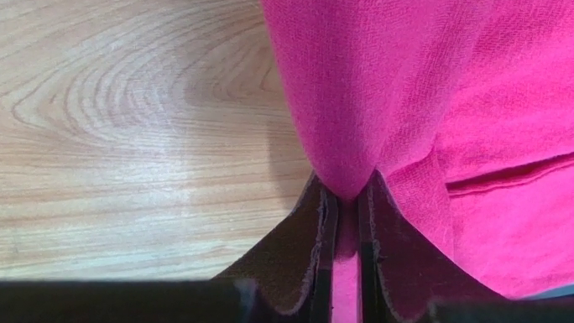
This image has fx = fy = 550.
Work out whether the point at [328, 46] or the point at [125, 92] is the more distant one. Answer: The point at [125, 92].
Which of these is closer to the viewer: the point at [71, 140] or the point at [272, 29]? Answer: The point at [272, 29].
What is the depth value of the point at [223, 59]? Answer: Approximately 5.4 inches.
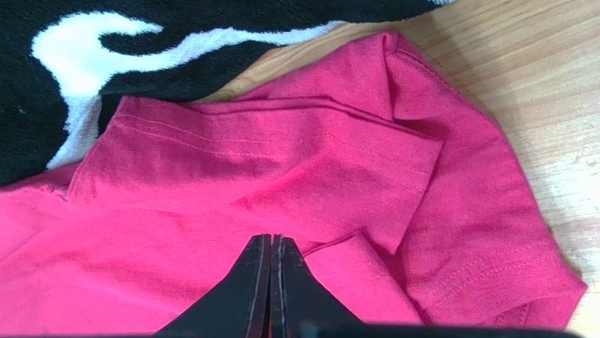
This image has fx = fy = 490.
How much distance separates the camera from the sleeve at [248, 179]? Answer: Approximately 9.3 inches.
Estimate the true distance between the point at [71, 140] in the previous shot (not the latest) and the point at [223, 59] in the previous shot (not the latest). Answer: Approximately 1.9 inches.
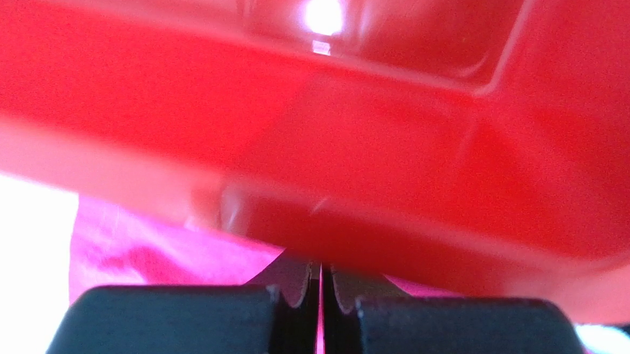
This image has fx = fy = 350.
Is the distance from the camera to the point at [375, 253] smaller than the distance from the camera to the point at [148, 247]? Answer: Yes.
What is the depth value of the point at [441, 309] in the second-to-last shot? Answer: Approximately 9.1 inches.
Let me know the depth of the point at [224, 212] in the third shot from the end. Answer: Approximately 7.5 inches.
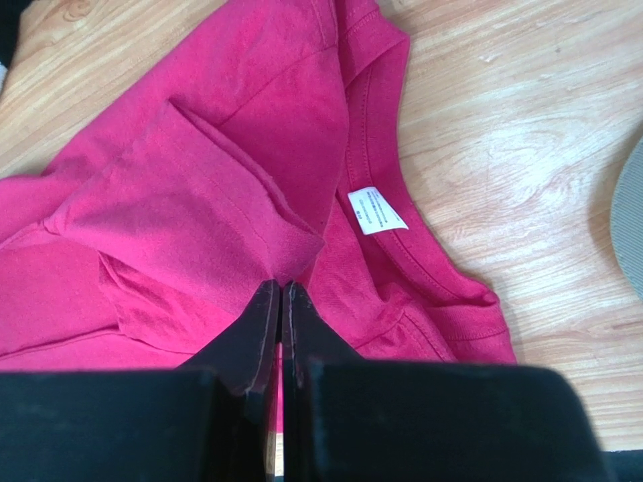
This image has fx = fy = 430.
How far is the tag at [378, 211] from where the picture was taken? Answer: Approximately 9.2 inches.
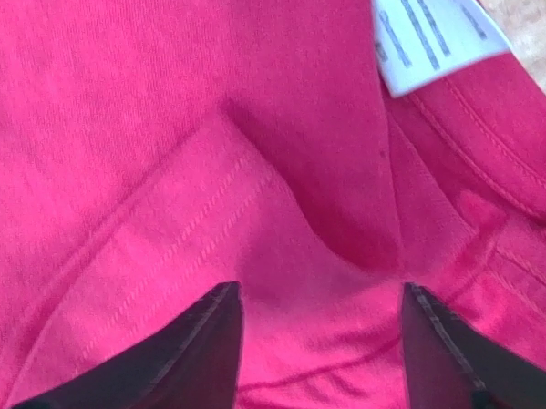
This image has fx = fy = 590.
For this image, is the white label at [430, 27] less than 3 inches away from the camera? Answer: No.
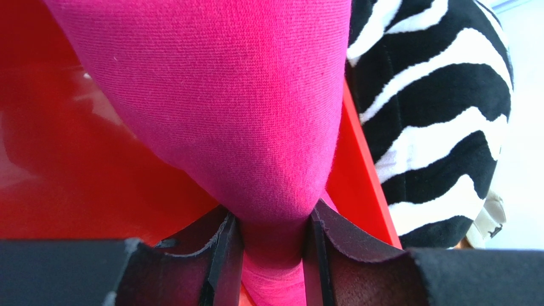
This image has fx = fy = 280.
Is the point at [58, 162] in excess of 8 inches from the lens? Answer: No.
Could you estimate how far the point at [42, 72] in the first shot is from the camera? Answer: Approximately 5.3 inches.
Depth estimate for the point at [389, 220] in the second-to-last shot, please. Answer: Approximately 6.1 inches.
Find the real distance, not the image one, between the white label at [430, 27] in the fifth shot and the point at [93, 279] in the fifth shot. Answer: Approximately 4.6 inches.
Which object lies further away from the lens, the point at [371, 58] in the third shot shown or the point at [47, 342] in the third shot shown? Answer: The point at [47, 342] in the third shot shown.
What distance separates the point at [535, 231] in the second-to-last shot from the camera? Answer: Approximately 5.9 inches.
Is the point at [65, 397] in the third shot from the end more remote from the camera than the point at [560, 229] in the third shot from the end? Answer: No.
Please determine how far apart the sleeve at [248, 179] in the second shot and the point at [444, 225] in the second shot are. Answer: Approximately 3.7 inches.
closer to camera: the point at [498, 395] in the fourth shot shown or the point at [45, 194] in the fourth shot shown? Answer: The point at [498, 395] in the fourth shot shown.
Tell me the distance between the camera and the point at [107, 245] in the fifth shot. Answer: Approximately 6.9 inches.
